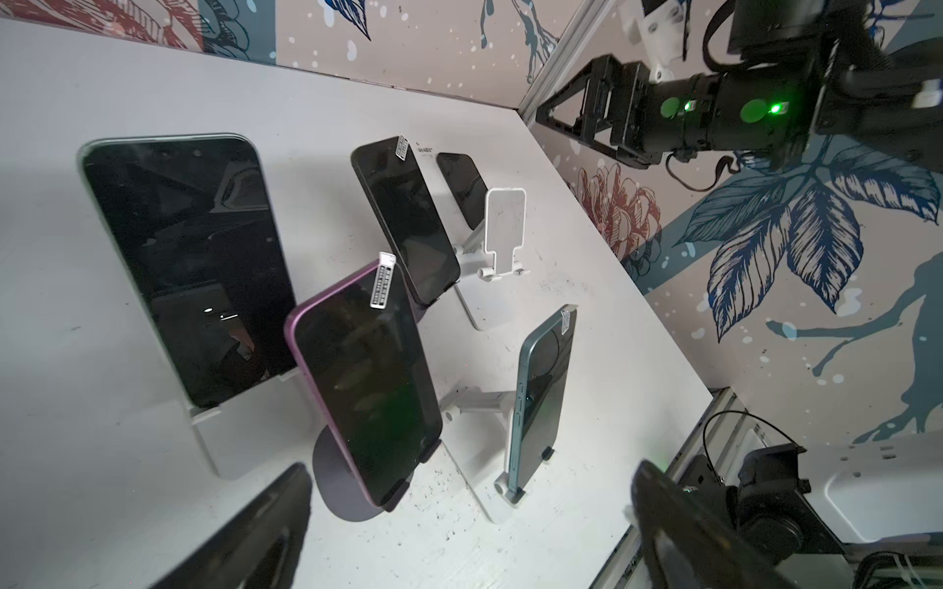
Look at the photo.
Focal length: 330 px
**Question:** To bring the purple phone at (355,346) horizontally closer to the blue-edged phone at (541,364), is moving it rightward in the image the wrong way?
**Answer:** No.

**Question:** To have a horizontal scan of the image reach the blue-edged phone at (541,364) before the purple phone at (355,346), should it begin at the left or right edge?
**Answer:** Right.

